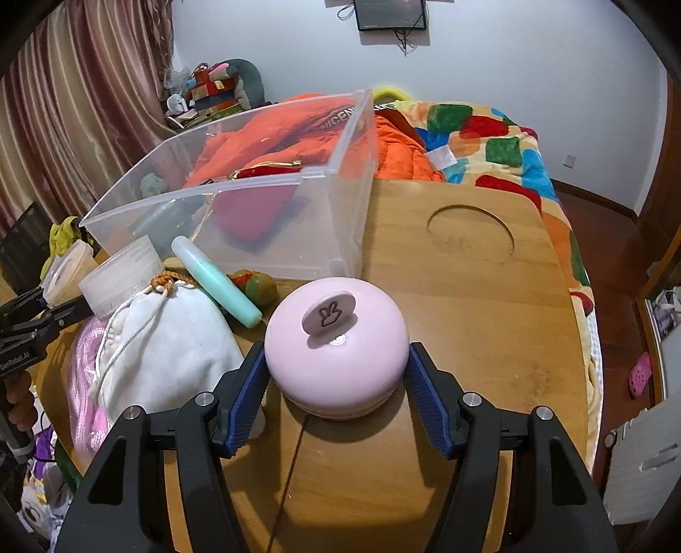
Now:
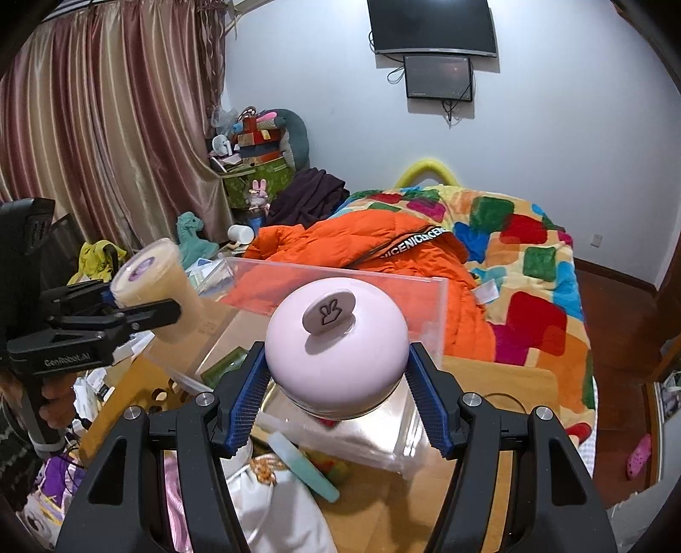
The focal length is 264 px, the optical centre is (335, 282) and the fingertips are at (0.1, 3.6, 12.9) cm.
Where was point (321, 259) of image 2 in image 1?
[259, 134]
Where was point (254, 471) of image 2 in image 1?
[152, 285]
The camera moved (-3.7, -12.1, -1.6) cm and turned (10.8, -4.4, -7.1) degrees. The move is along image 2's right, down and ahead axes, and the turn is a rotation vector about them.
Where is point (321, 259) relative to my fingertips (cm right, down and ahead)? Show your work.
Same point in image 1: (259, 134)
Lens distortion: too large to triangulate
Estimated depth ~ 37.4 cm
Right of the camera = (x - centre x) * depth / focal length = (321 - 335) * 37.4 / 264 = -2.0 cm
Down from the camera = (y - centre y) * depth / focal length = (259 - 282) * 37.4 / 264 = -3.3 cm
Offset = (right, down, depth) - fingertips = (-2.0, -3.3, 37.4) - (0.1, 3.6, 12.9) = (-2.1, -6.9, 24.5) cm
Would the fingertips close on that exact spot? no
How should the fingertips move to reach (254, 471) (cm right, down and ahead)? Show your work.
Same point in image 1: (152, 285)
Lens distortion: too large to triangulate
Estimated depth ~ 14.4 cm
Right of the camera ~ -5.7 cm
Down from the camera ~ 13.4 cm
Offset = (right, down, depth) - fingertips = (-5.7, 13.4, 14.4) - (0.1, 3.6, 12.9) = (-5.8, 9.8, 1.5) cm
Would the fingertips close on that exact spot? no
